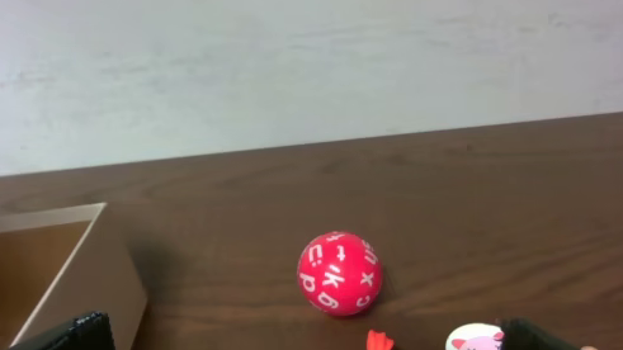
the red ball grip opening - 5.9 cm
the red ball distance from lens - 28.4 cm
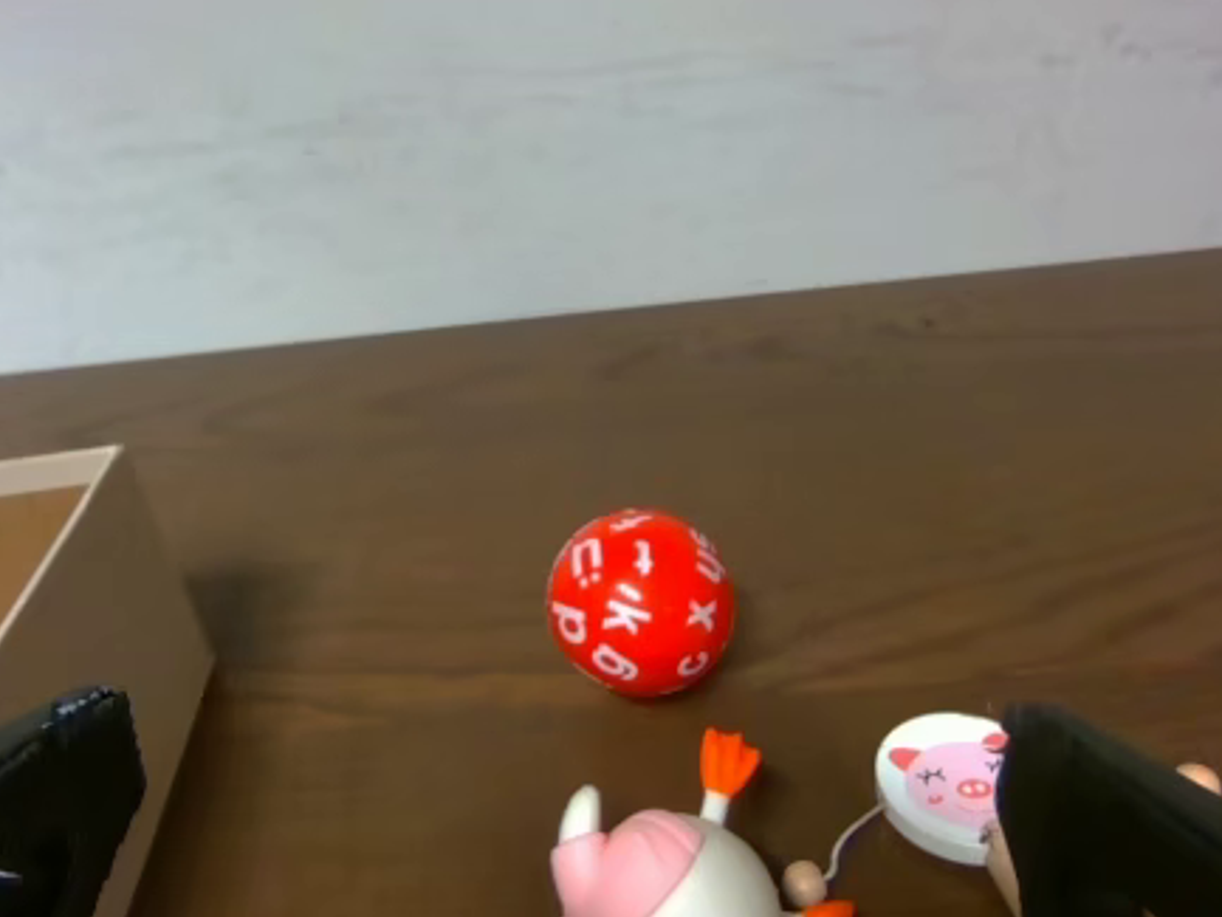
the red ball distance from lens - 28.4 cm
